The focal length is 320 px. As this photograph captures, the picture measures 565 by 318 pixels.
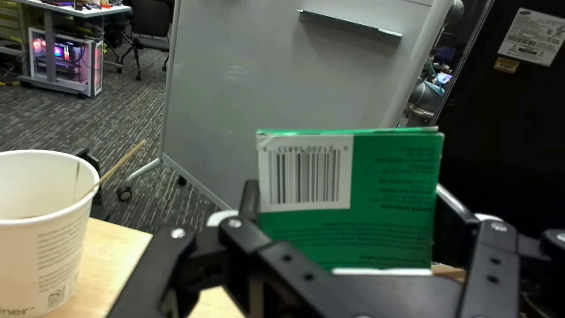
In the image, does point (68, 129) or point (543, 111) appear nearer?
point (543, 111)

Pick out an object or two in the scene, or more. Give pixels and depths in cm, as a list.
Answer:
- green box (393, 176): 14.7 cm
- white paper cup (39, 251): 21.5 cm

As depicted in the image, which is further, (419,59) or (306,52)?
(306,52)

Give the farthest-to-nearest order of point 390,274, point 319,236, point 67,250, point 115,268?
point 115,268 → point 67,250 → point 319,236 → point 390,274

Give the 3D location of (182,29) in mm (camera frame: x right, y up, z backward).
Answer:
(-481, 623, -1553)

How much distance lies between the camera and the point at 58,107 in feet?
9.064

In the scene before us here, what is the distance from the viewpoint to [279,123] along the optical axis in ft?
4.311

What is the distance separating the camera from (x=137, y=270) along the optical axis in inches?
3.58

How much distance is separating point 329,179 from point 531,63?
608 millimetres

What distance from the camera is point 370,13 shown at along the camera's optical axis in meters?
0.981

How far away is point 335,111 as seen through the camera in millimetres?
1139

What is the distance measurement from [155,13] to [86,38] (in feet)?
3.274

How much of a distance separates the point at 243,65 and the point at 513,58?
1.000 m

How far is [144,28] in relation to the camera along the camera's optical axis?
3.830 metres

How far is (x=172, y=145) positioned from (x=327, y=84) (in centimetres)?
110.5

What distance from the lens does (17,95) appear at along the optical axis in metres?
2.769

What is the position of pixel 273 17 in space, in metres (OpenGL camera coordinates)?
(-0.034, 0.531, -1.208)

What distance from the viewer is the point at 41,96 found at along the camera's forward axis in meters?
2.849
